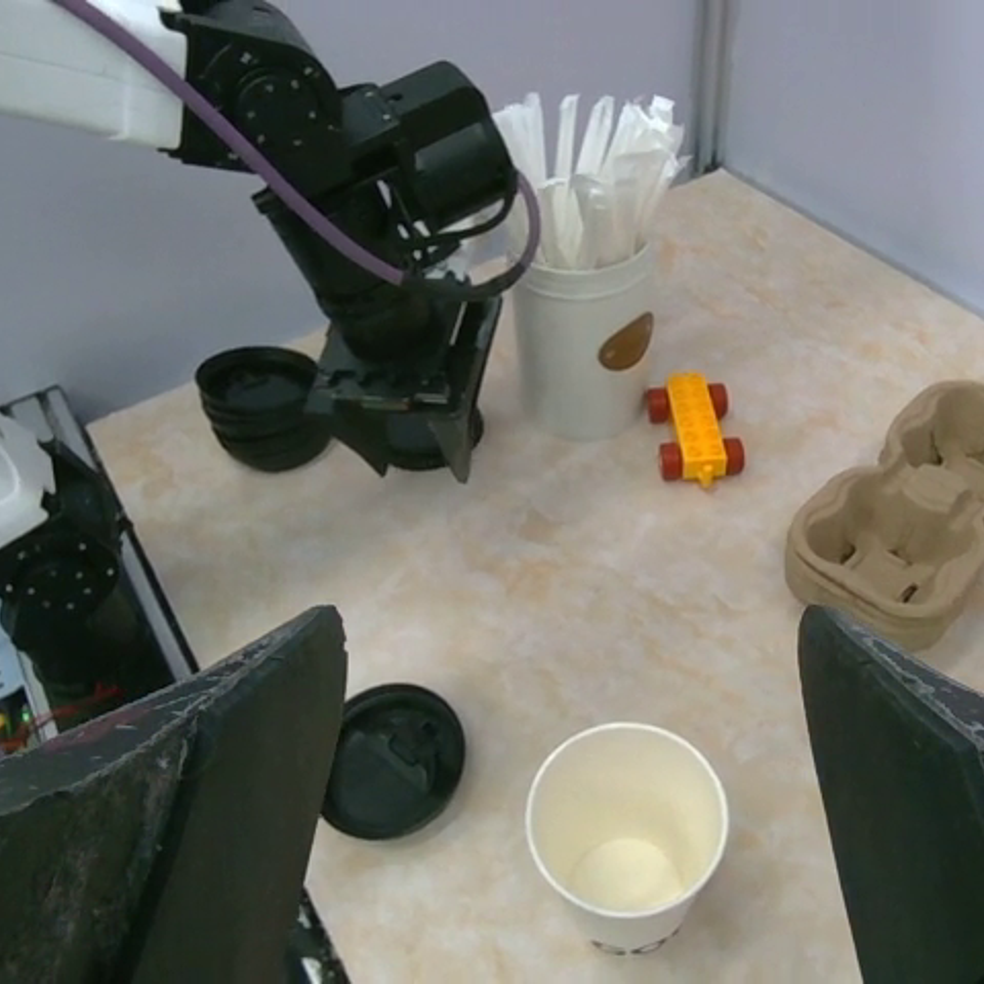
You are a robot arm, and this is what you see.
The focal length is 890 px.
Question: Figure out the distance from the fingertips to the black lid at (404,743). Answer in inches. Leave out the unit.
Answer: 16.0

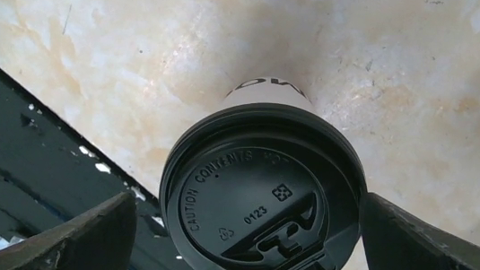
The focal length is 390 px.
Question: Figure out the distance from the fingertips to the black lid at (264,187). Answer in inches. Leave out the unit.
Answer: 0.4

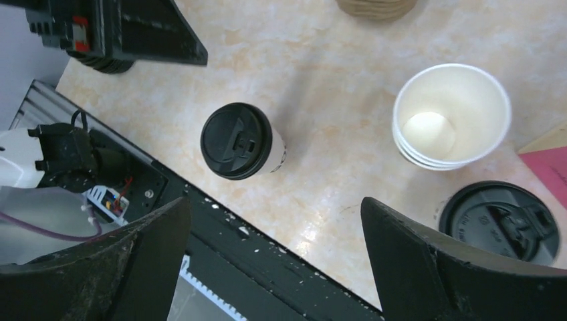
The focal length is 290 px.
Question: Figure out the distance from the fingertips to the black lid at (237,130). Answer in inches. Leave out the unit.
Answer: 7.5

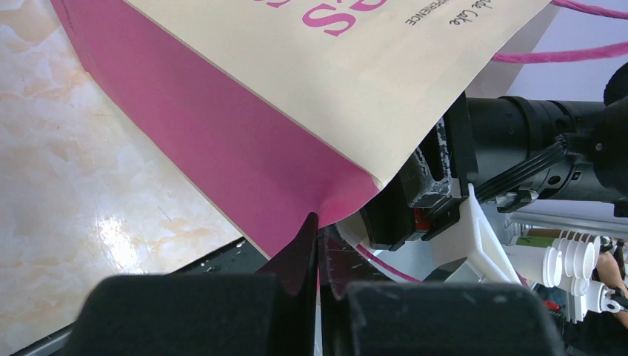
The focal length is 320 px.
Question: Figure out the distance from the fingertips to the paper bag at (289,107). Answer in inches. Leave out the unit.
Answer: 2.3

